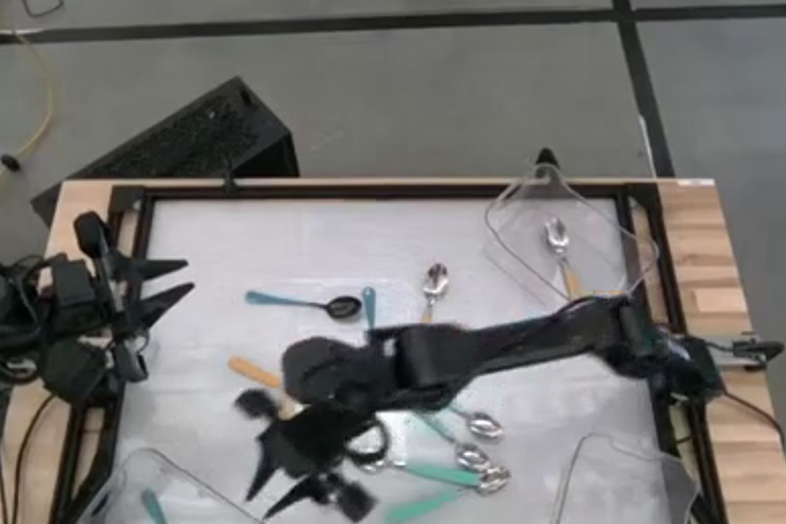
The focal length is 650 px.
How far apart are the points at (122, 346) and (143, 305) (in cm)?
4.9
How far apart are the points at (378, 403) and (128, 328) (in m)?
0.267
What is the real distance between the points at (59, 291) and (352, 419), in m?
0.303
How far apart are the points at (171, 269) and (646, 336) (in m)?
0.518
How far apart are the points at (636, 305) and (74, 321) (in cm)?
59.1
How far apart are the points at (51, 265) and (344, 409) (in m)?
0.312
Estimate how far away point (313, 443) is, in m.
0.611
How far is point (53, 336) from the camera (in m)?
0.658
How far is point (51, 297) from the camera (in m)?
0.654
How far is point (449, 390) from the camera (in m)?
0.619
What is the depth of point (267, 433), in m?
0.670
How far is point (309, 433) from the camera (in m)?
0.619
